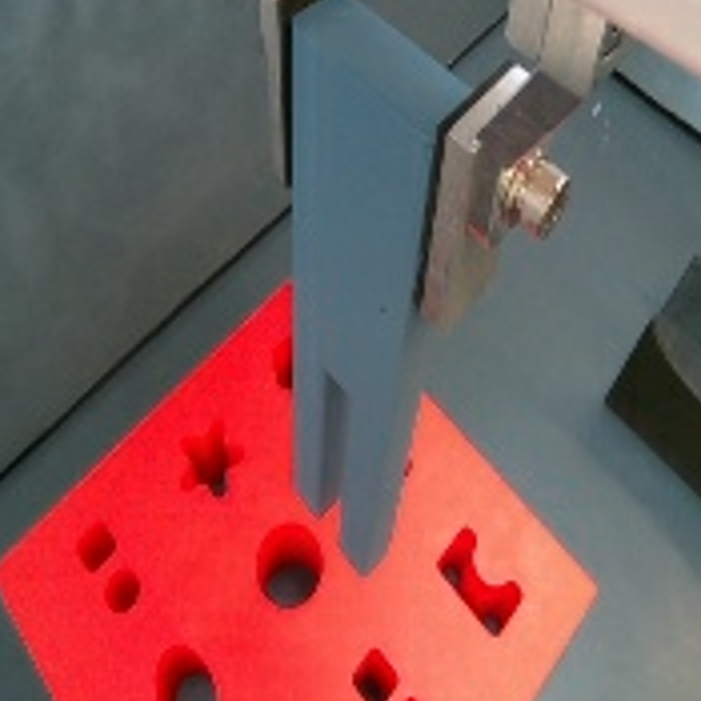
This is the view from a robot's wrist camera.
In camera coordinates, the flat red board at [198, 610] has a depth of 31.9 centimeters.
In camera coordinates, point [466, 622] has a depth of 32.2 centimeters.
In camera coordinates, point [394, 310] has a depth of 14.1 centimeters.
In camera coordinates, point [634, 450] has a depth of 42.3 centimeters.
